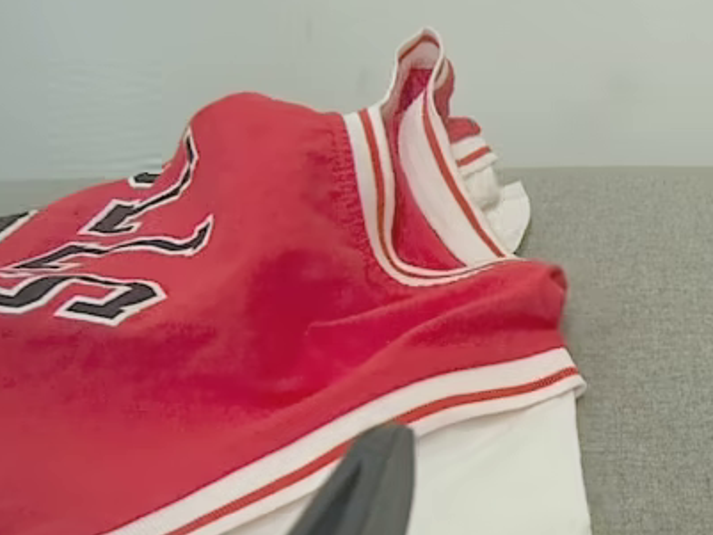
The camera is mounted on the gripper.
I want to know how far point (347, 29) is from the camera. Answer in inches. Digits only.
25.9

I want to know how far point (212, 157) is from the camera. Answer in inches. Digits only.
12.9

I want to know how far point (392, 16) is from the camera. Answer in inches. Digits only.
25.5

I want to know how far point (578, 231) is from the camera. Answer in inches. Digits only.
15.1

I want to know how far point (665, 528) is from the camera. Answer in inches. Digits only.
8.7

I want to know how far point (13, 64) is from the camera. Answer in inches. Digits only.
28.9

